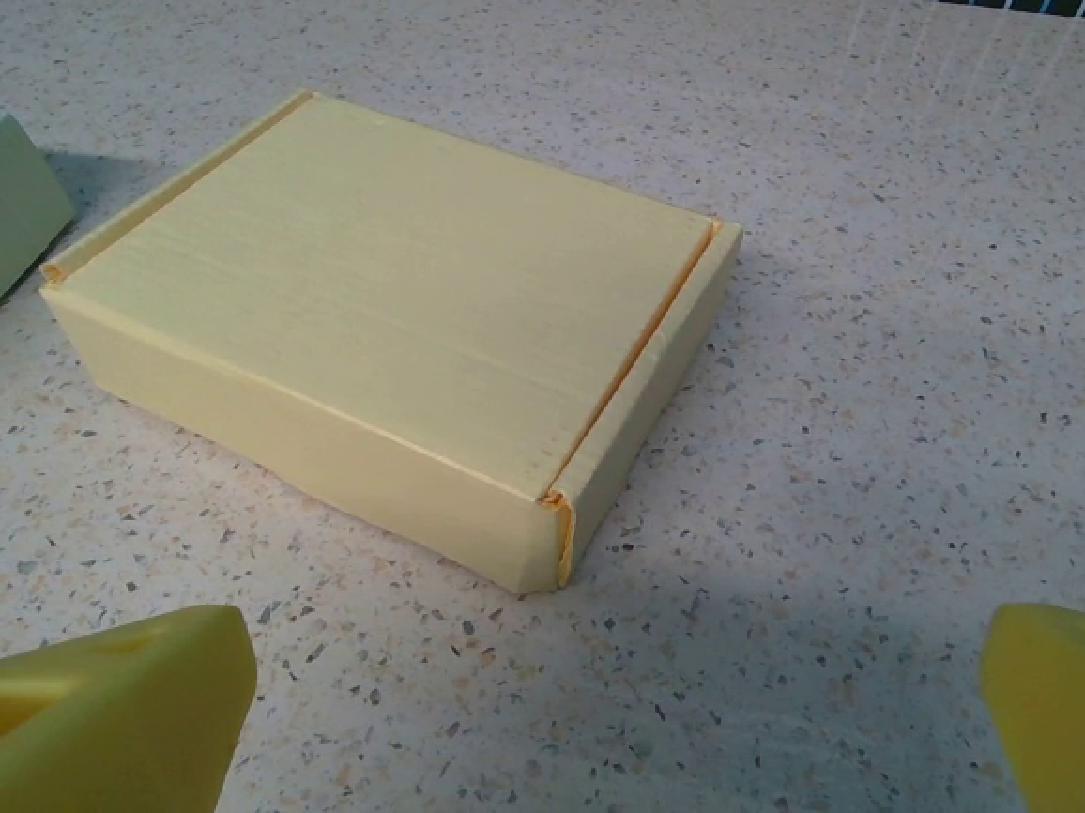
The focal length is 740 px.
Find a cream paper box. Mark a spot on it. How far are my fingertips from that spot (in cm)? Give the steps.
Where the fingertips would meet: pixel (614, 643), depth ≈ 9.3 cm
Cream paper box: pixel (443, 329), depth ≈ 17.5 cm
Forward = object depth − fingertip depth = 17.5 − 9.3 = 8.2 cm
Right of the fingertips ≈ -3.9 cm
Down from the fingertips ≈ -4.4 cm
Distance = √(forward² + right² + down²) = √(8.2² + (-3.9)² + (-4.4)²) = 10.1 cm
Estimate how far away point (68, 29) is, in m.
0.35
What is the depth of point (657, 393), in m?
0.18
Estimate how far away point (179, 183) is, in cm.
20.7
